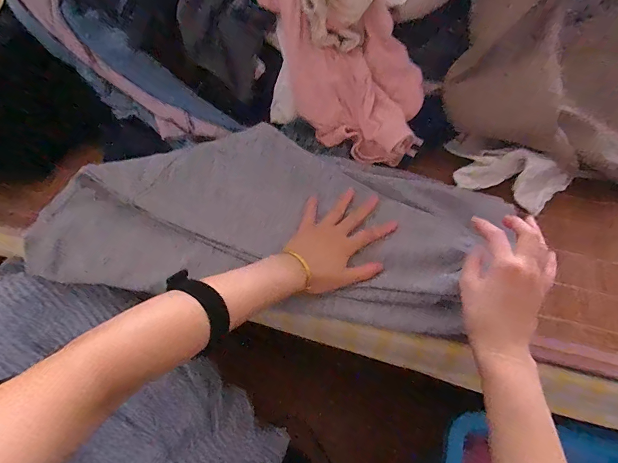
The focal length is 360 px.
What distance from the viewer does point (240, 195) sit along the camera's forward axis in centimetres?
50.3

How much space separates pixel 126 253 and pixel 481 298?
420mm

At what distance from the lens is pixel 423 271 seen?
0.442m

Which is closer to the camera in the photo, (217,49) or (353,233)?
(353,233)

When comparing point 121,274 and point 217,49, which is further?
point 217,49

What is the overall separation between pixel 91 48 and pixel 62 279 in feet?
1.101

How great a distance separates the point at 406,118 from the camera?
0.535 meters

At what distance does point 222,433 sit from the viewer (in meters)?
0.454

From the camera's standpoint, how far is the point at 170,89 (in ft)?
1.820

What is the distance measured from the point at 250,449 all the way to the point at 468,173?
19.10 inches

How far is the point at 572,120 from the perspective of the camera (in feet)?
1.660

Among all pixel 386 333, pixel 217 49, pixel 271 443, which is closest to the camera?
pixel 386 333

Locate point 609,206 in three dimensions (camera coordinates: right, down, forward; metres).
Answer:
(0.436, -0.036, 0.522)

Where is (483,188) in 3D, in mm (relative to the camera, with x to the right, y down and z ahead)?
(255, -63, 526)

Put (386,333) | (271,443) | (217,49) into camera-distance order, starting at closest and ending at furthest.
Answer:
(386,333)
(271,443)
(217,49)

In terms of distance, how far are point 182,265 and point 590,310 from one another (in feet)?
1.666

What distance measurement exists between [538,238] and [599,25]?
1.292ft

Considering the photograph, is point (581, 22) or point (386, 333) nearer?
point (386, 333)

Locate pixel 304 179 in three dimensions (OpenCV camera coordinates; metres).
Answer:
(-0.006, -0.074, 0.515)

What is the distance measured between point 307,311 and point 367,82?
330 millimetres

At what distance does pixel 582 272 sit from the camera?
0.464 meters

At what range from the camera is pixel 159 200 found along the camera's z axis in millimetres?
488

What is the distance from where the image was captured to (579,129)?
0.508m
